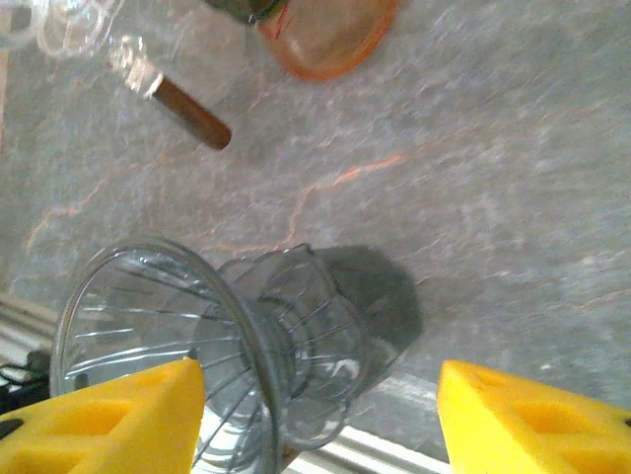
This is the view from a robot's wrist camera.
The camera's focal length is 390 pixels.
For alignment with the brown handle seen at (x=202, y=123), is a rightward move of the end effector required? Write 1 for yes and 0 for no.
0
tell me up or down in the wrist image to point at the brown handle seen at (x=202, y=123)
up
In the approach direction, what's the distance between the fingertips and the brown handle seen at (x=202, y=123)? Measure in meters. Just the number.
0.212
